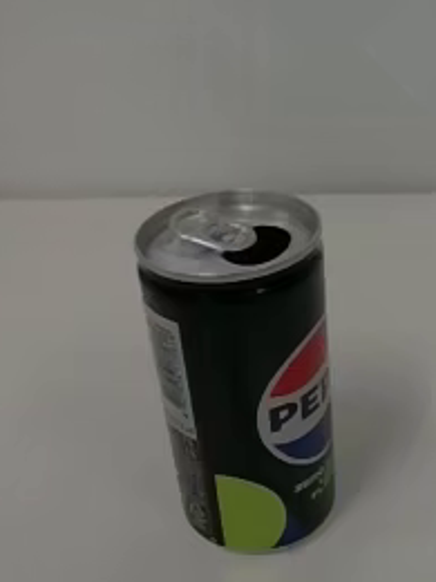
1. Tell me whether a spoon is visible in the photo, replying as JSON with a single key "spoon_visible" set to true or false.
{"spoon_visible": false}
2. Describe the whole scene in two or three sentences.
A dark, opened Pepsi can with a silver top stands on a plain, pale surface. Its side shows a red, white and blue round logo and a yellow-green shape near the bottom. The background is a plain grayish wall, and nothing else is in view.
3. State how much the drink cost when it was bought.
Can't tell from the photo.
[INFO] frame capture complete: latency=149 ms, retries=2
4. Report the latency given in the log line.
149 ms
5. Would you say the can located at (240, 370) sits under 30 cm away from the camera?
Yep.
6. Estimate the distance between the camera and the point at (30, 1). No need to be exact. Tell me briefly.
50 cm, roughly.
